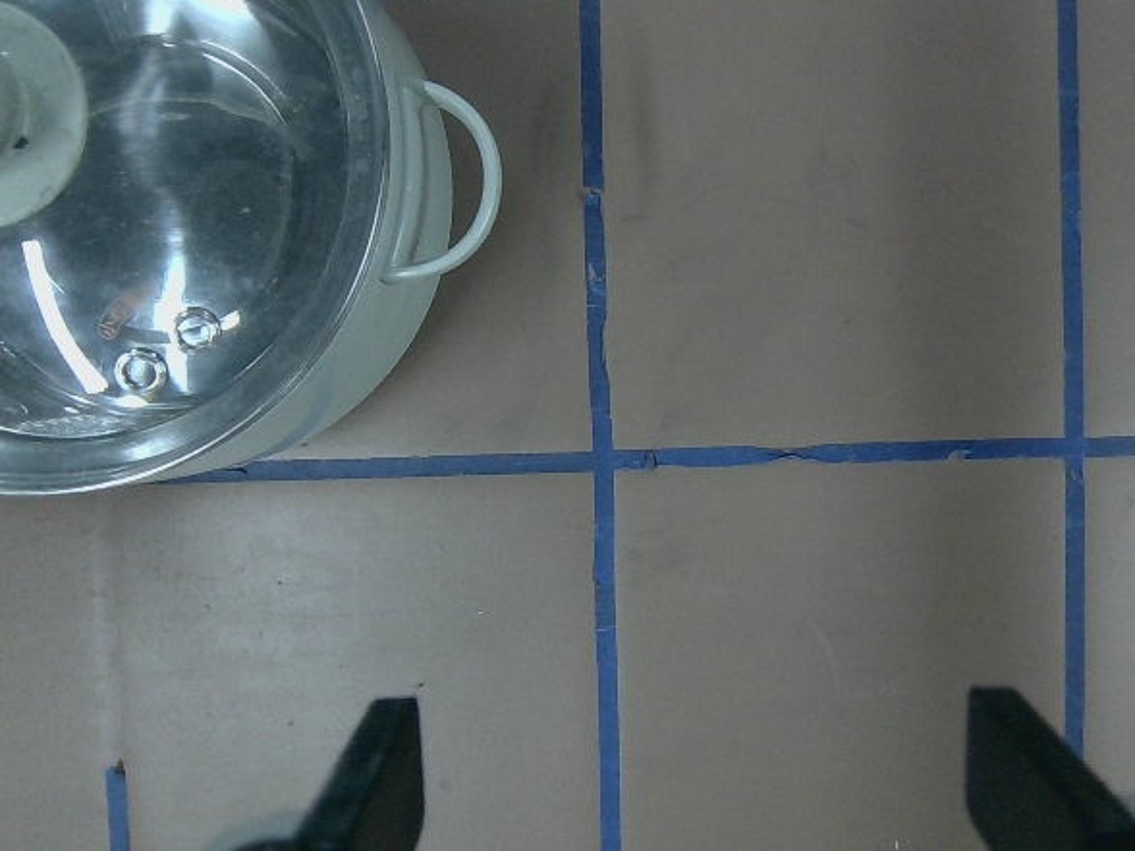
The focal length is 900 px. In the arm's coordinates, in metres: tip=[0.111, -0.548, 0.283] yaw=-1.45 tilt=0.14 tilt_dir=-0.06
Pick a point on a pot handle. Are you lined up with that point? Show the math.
Pot handle: pixel (452, 103)
Going straight down, the gripper lands at: (634, 519)
Offset right in the image: about -0.065 m
Offset up in the image: about 0.164 m
Image right, in the arm's axes = (cos(yaw), sin(yaw)) = (cos(-1.45), sin(-1.45)) = (0.121, -0.993)
Image up, in the arm's axes = (-sin(yaw), cos(yaw)) = (0.993, 0.121)
Move = offset right * image right + offset up * image up = -0.065 * (0.121, -0.993) + 0.164 * (0.993, 0.121) = (0.155, 0.084) m
Target = tip + move = (0.111, -0.548) + (0.155, 0.084) = (0.266, -0.464) m
Distance to move = sqrt(0.155^2 + 0.084^2) = 0.176 m
Lined up (within 0.02 m)? 0.176 >= 0.02, so no
